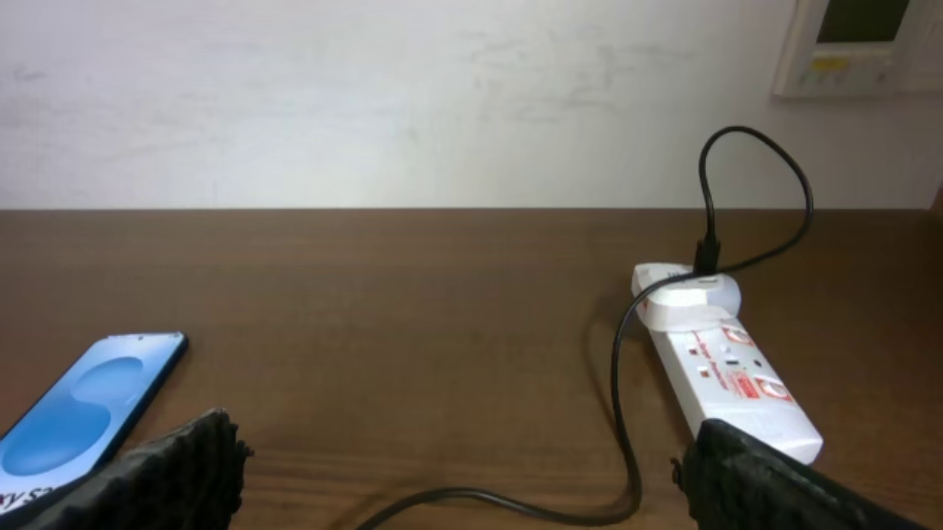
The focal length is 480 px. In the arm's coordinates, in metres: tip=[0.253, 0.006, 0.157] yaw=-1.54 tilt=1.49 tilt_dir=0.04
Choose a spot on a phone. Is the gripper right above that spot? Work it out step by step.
Phone: pixel (67, 436)
Going straight down, the gripper lands: below the image
Offset right in the image ≈ -0.260 m
Offset up in the image ≈ 0.138 m
Image right, in the arm's axes = (cos(yaw), sin(yaw)) = (cos(-1.54), sin(-1.54)) = (0.031, -1.000)
Image up, in the arm's axes = (-sin(yaw), cos(yaw)) = (1.000, 0.031)
Move = offset right * image right + offset up * image up = -0.260 * (0.031, -1.000) + 0.138 * (1.000, 0.031) = (0.130, 0.264) m
New position = tip + move = (0.253, 0.006) + (0.130, 0.264) = (0.383, 0.270) m
Distance to move = sqrt(0.130^2 + 0.264^2) = 0.294 m
Lined up (within 0.02 m)? 0.294 >= 0.02, so no
